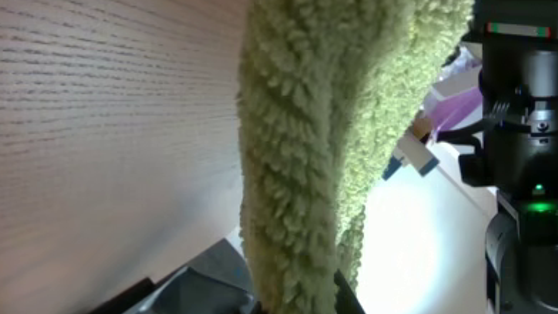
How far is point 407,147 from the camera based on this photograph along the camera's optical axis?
1.773 m

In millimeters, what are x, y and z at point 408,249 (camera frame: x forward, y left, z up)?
(3534, -994, -697)

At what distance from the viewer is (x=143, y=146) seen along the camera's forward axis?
0.249 metres

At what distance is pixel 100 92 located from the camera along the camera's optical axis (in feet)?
0.567

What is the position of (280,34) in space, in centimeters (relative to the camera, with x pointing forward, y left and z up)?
(8.2, 0.0, 2.2)

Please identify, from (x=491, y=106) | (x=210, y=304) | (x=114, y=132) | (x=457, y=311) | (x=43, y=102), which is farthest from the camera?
(x=457, y=311)

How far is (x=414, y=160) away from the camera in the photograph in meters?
1.740

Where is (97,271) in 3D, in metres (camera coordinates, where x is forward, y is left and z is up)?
(0.393, 0.147, -0.093)

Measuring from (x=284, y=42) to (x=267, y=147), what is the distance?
1.9 centimetres

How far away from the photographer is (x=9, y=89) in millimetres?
135

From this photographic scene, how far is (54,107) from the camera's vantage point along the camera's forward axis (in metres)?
0.159

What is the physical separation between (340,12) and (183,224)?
1.523 feet

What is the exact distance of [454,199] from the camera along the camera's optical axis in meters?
3.456

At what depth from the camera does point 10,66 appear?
12.8 cm

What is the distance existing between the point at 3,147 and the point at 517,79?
23.6 centimetres

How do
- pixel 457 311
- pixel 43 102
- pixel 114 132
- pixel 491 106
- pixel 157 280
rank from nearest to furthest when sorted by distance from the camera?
pixel 43 102 → pixel 114 132 → pixel 491 106 → pixel 157 280 → pixel 457 311

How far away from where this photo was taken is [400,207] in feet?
11.636

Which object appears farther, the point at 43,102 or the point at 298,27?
the point at 43,102

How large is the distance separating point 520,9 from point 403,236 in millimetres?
3507

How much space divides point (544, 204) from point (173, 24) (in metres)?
0.223

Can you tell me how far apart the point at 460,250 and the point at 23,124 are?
144.28 inches

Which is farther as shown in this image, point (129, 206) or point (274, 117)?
point (129, 206)

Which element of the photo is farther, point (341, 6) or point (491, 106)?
point (491, 106)
